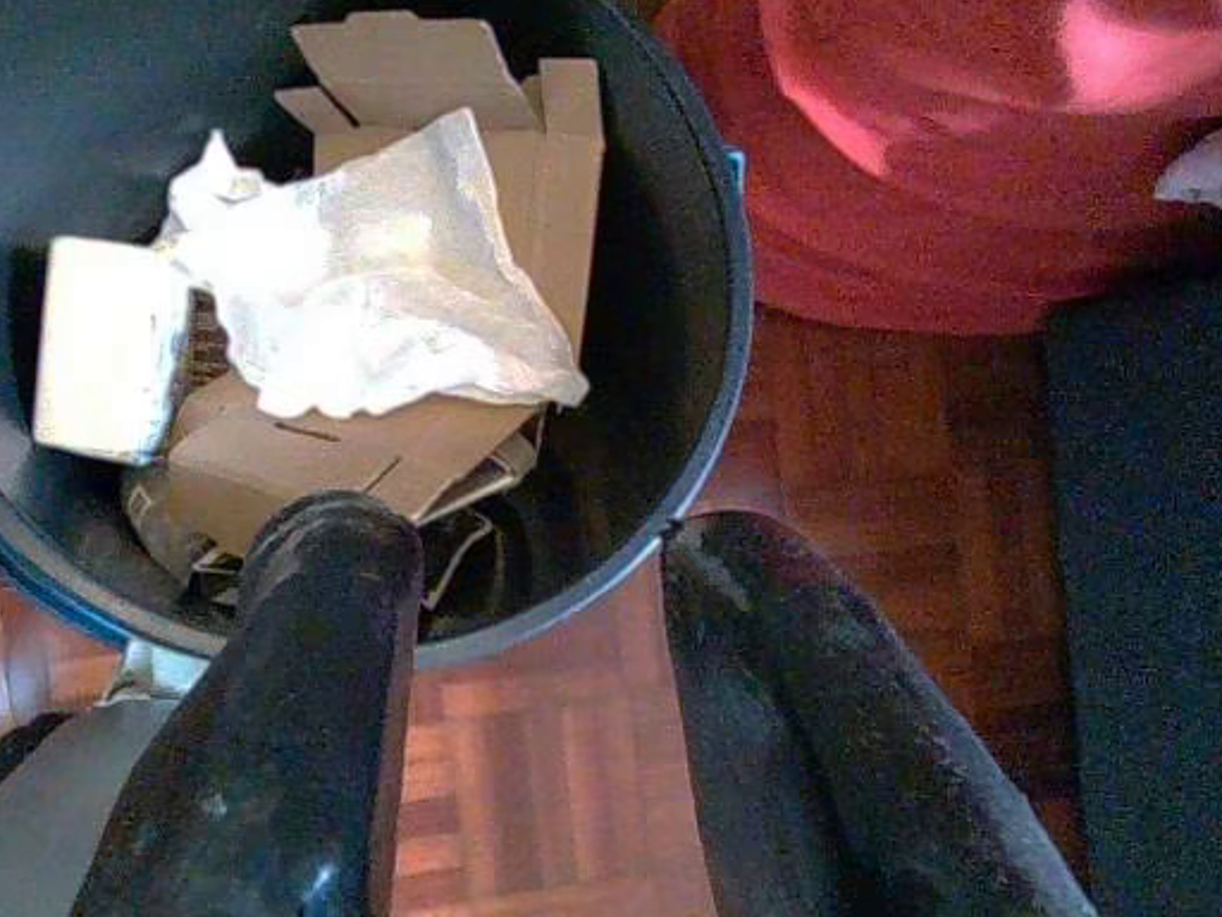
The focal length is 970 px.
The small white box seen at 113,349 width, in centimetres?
Roughly 6.2 cm
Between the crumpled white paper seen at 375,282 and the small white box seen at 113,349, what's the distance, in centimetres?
Roughly 12.7 cm
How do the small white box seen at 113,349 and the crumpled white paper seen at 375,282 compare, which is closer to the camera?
The small white box
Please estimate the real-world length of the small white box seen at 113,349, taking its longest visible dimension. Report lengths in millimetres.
Roughly 91 mm
